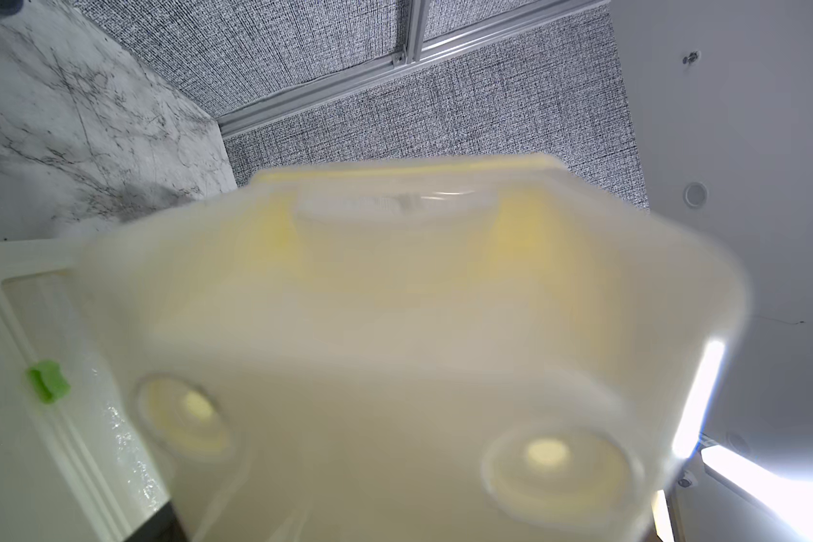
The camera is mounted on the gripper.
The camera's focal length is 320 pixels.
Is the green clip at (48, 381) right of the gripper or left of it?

left

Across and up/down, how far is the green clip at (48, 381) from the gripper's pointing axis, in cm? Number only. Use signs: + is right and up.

-18.2, -3.5

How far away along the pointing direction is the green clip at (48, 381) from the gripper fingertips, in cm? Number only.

8.0

